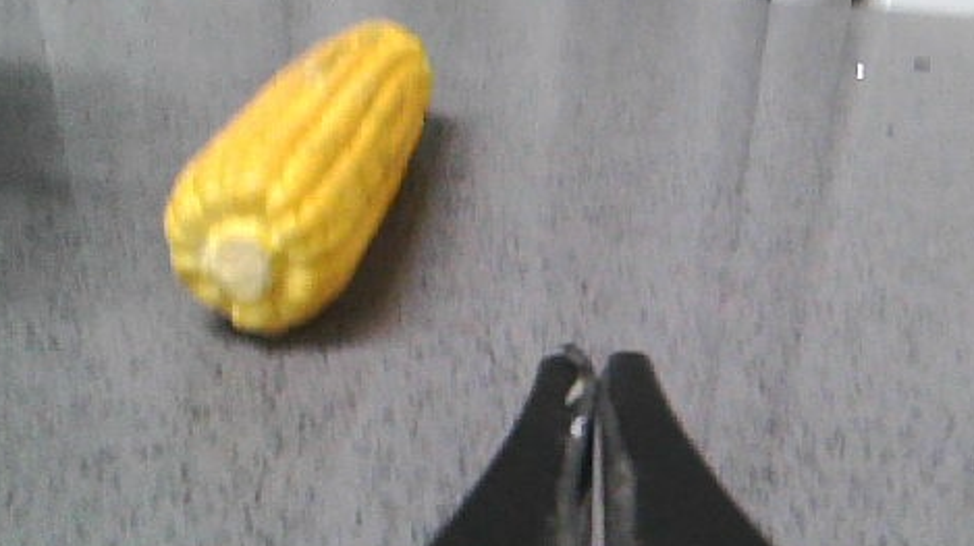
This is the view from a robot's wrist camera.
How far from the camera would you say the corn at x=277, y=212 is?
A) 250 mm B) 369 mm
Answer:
A)
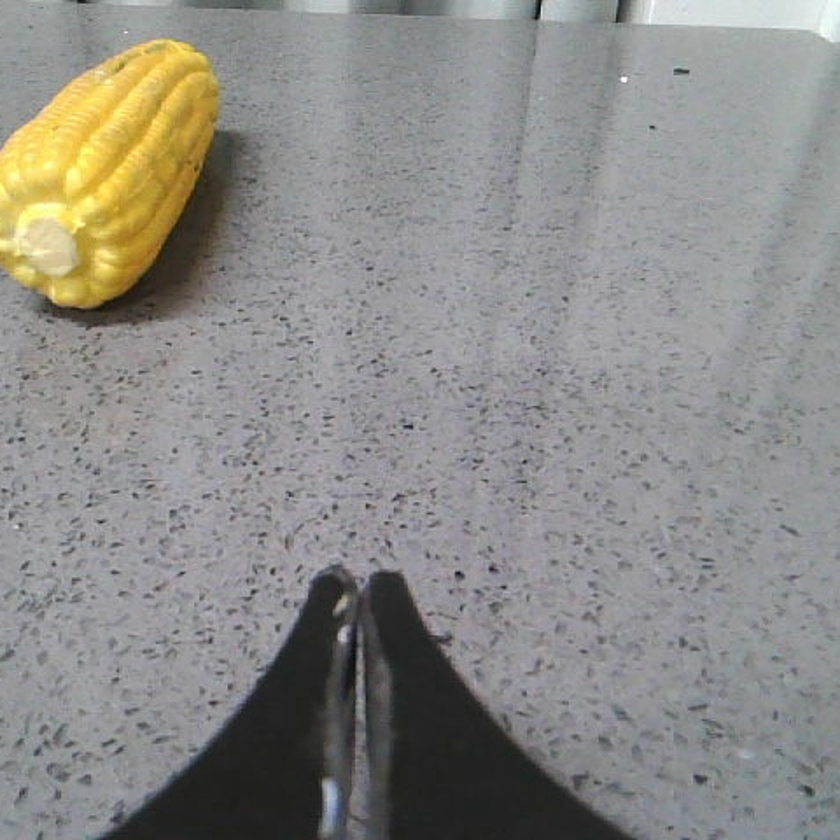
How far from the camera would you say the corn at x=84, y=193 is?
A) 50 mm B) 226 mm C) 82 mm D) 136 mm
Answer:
B)
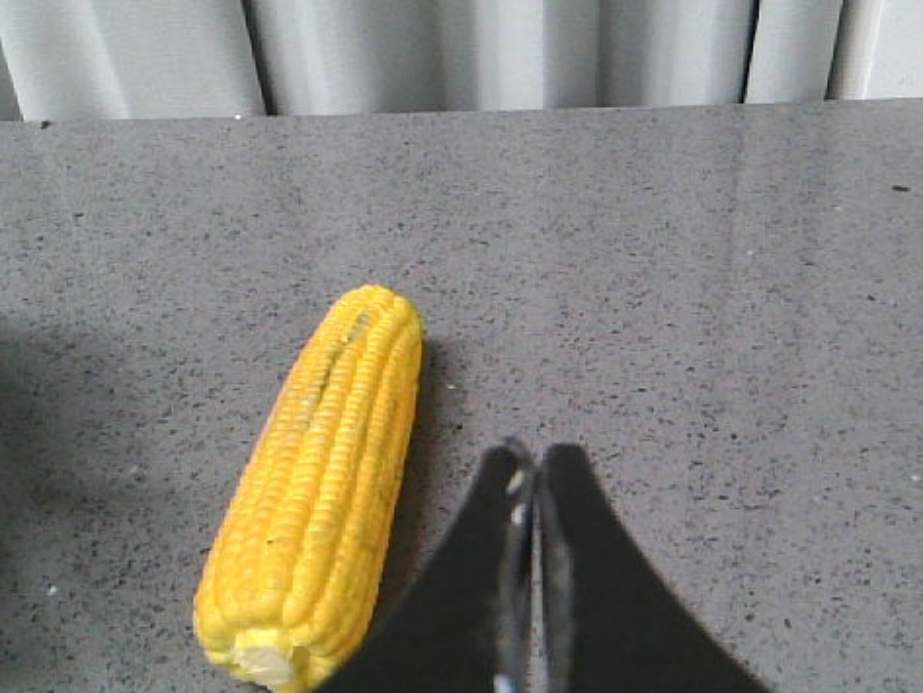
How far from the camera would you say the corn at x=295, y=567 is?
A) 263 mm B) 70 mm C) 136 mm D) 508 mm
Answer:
A)
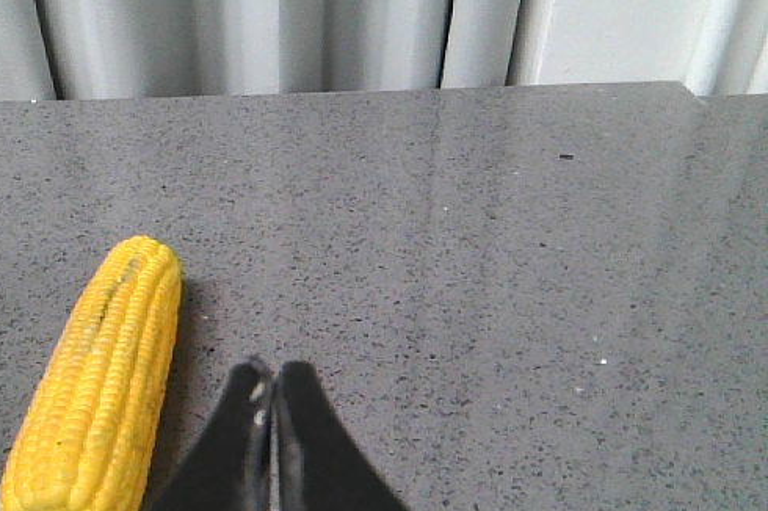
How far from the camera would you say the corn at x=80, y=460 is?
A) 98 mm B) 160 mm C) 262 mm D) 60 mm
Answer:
C)
